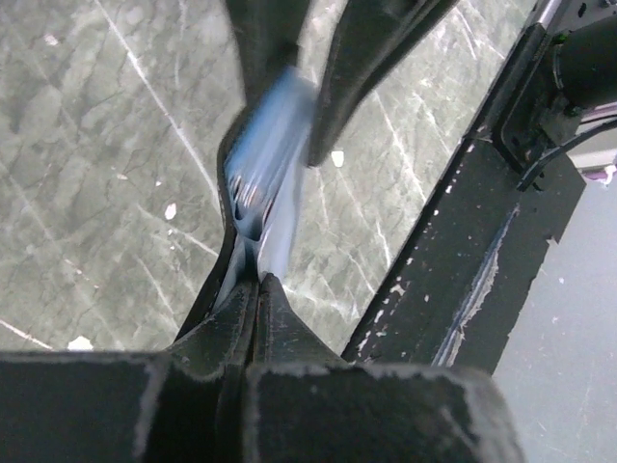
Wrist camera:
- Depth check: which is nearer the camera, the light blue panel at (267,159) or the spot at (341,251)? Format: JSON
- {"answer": "light blue panel at (267,159)"}
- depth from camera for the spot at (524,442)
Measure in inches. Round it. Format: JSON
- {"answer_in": 13}
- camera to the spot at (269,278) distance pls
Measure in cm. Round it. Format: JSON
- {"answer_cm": 13}
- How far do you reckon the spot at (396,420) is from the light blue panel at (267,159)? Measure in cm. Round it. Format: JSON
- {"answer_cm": 10}
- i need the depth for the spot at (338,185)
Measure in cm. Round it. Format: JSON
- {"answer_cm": 26}
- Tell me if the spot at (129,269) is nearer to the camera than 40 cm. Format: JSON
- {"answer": true}
